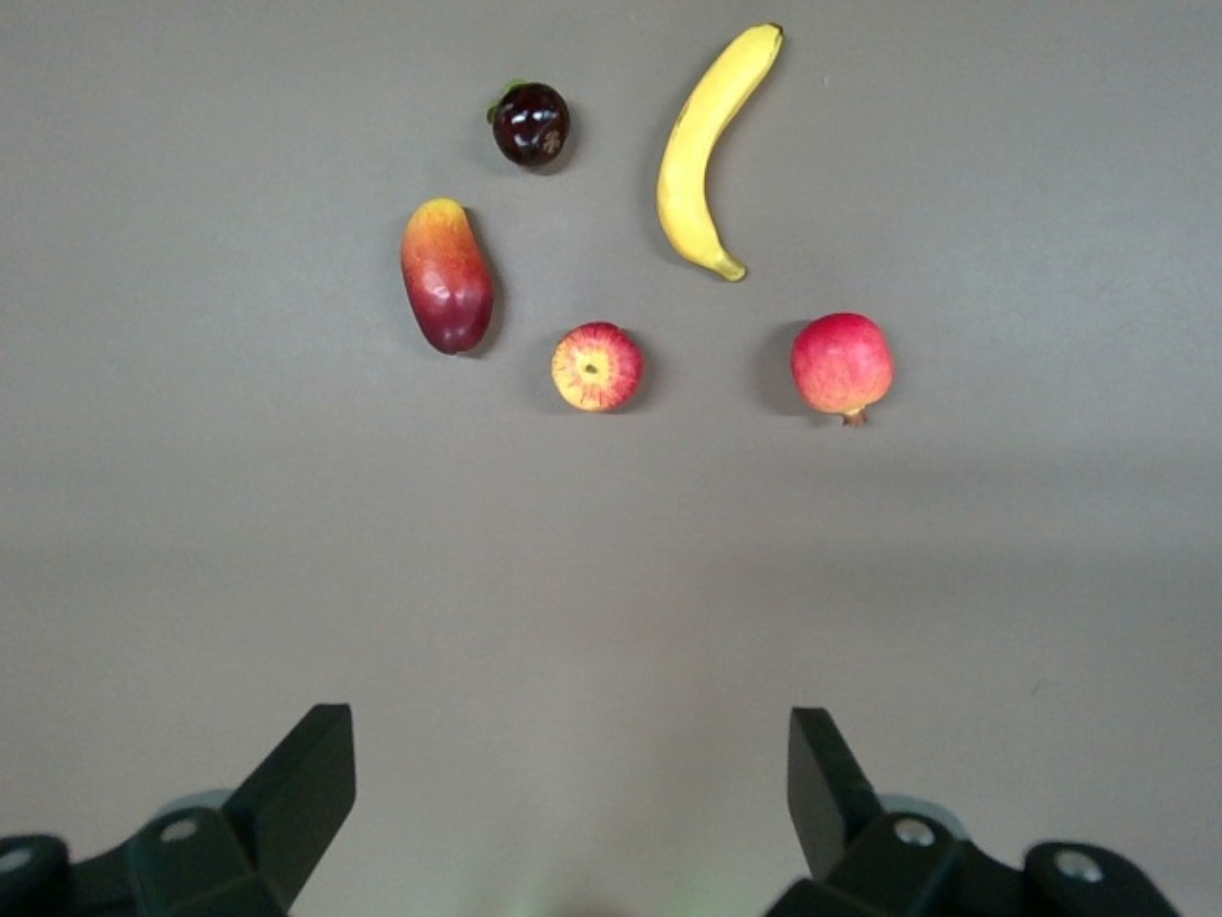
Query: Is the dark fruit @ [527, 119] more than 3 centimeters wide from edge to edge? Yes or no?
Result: Yes.
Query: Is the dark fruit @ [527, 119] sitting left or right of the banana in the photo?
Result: left
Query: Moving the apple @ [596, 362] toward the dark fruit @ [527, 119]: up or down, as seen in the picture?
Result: up
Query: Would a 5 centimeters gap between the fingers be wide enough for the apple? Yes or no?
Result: No.
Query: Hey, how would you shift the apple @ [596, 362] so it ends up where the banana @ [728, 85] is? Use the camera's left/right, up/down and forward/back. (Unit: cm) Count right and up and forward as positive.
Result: [10.0, 20.9, -0.8]
